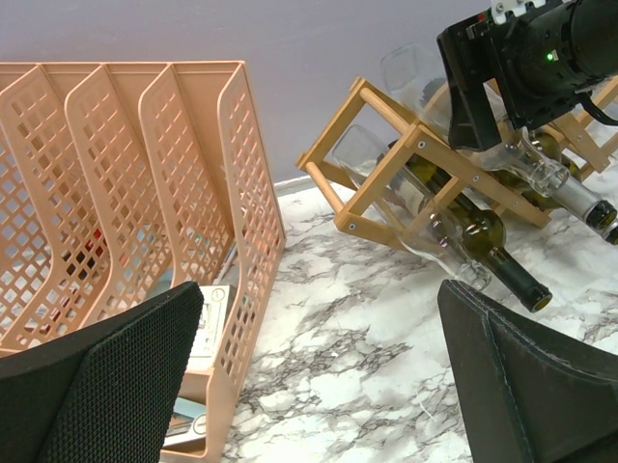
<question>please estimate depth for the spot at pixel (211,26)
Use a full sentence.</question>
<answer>The spot at pixel (211,26) appears at a camera distance of 53.9 cm.</answer>
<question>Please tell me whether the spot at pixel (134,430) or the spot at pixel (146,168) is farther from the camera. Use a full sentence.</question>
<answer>Given the spot at pixel (134,430) and the spot at pixel (146,168), the farther one from the lens is the spot at pixel (146,168).</answer>
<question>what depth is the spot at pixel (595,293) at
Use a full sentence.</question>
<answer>From where the picture was taken, the spot at pixel (595,293) is about 50.0 cm away.</answer>
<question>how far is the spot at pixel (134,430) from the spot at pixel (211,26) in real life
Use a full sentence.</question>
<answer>A straight line from the spot at pixel (211,26) to the spot at pixel (134,430) would be 53.9 cm long.</answer>
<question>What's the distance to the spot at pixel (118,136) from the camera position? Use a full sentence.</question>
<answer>The camera is separated from the spot at pixel (118,136) by 50.3 cm.</answer>
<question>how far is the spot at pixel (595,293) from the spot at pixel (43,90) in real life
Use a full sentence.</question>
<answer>The spot at pixel (43,90) and the spot at pixel (595,293) are 70.7 cm apart.</answer>
